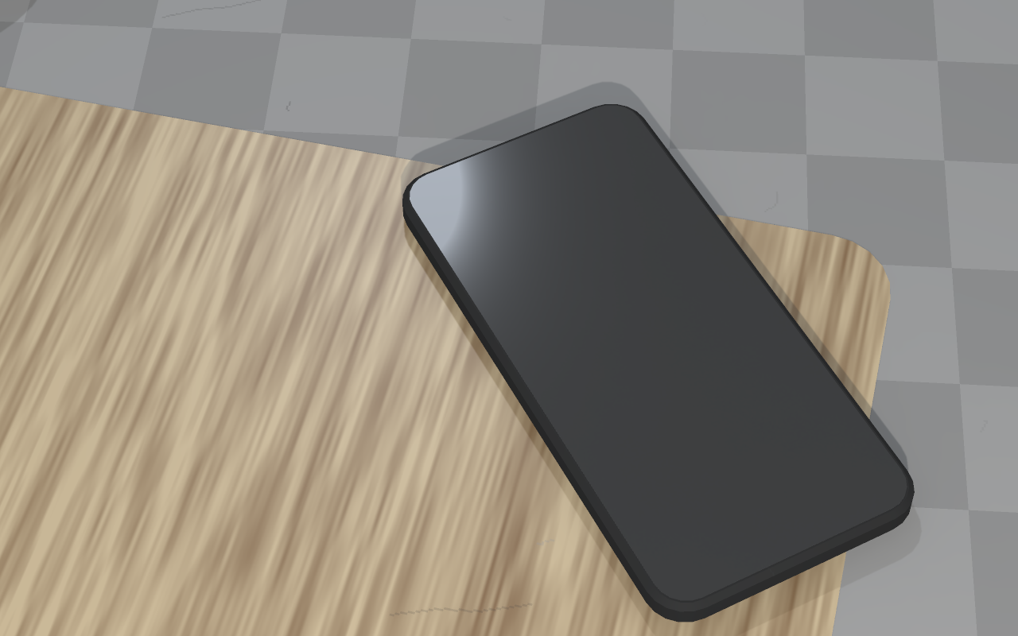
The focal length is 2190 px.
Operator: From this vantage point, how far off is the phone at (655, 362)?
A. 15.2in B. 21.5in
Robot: B
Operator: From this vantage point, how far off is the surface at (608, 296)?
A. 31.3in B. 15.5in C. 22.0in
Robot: C
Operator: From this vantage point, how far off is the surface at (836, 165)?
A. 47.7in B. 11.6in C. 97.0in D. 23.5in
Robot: D
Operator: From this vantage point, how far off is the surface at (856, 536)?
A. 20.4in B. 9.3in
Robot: A
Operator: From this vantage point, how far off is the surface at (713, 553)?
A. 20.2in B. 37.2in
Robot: A
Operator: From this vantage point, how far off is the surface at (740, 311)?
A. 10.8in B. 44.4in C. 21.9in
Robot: C
